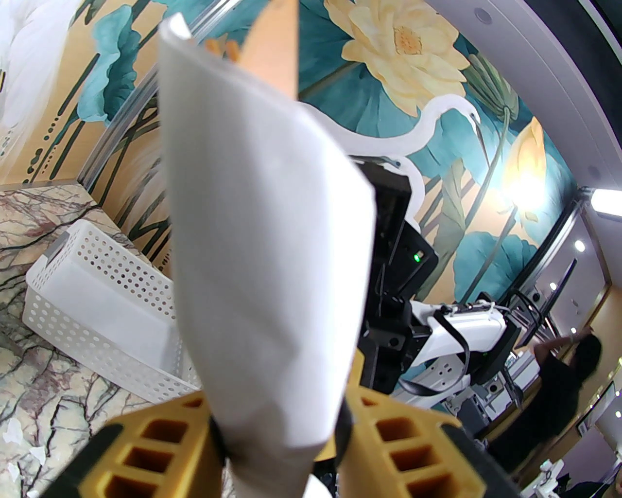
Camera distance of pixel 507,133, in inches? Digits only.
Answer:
24.4
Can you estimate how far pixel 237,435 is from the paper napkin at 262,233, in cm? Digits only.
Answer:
5.4
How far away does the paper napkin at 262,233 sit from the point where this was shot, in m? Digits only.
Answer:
0.051
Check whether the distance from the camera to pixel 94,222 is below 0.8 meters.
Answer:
yep
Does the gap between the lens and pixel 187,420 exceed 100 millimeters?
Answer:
nope
